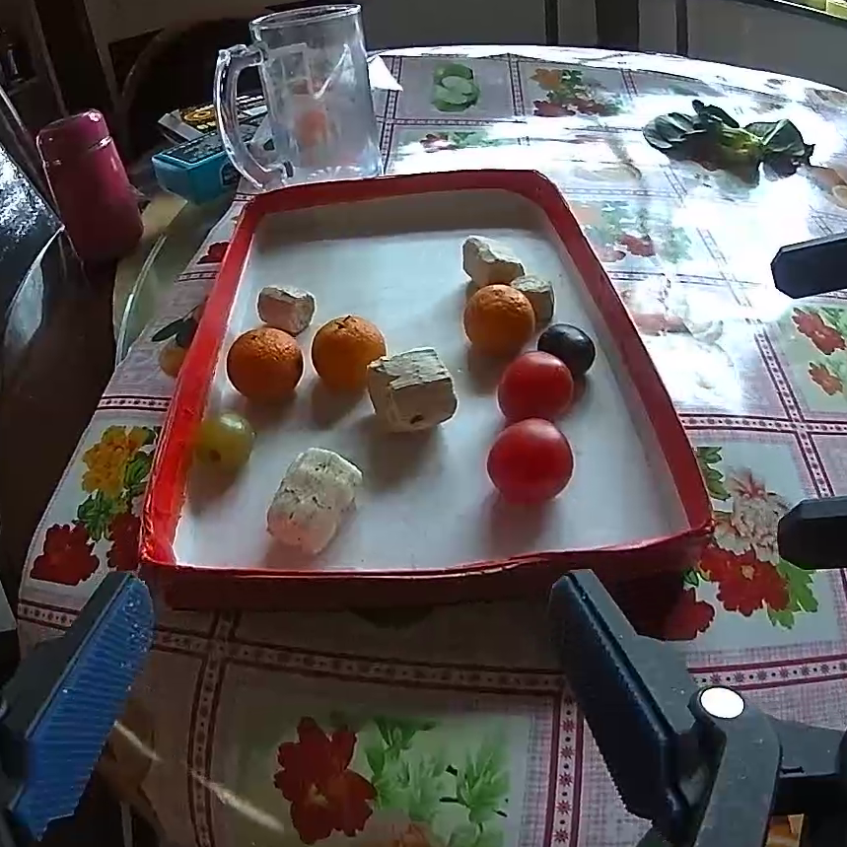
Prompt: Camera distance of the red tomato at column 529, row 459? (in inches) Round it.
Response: 8 in

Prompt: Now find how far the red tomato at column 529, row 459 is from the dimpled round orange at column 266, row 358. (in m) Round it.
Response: 0.13 m

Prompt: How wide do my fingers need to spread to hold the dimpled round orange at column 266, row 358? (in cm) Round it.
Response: 4 cm

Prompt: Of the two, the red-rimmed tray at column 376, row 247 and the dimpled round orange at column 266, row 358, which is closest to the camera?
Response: The dimpled round orange

